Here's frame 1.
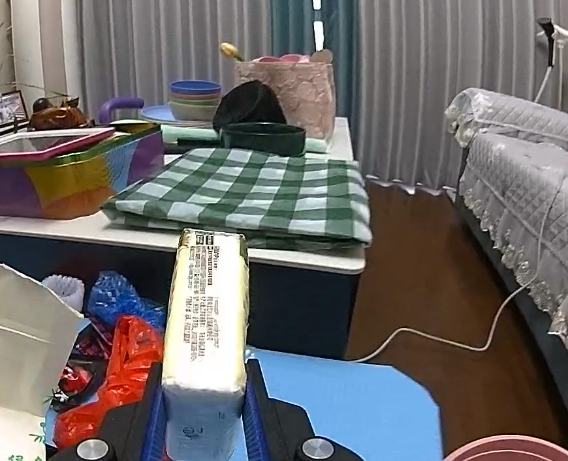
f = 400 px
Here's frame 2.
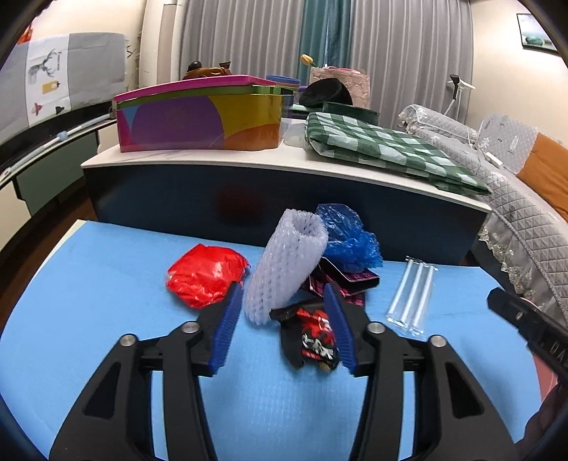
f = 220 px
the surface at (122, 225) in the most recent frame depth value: 10.4 inches
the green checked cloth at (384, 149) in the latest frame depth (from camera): 8.0 inches
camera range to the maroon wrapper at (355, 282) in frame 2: 7.2 inches
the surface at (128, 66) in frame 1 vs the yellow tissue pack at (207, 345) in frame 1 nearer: the yellow tissue pack at (207, 345) in frame 1
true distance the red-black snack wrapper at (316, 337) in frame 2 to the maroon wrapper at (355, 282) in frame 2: 2.5 inches
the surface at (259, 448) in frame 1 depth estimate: 3.2 inches
